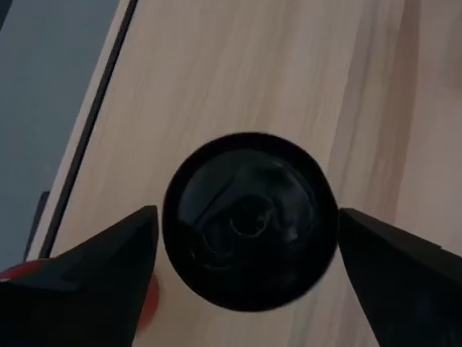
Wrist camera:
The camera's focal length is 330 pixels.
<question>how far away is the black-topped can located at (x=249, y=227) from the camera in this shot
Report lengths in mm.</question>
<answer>100 millimetres</answer>
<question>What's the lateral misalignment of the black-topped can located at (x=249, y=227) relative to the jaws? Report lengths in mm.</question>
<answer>3 millimetres to the left</answer>
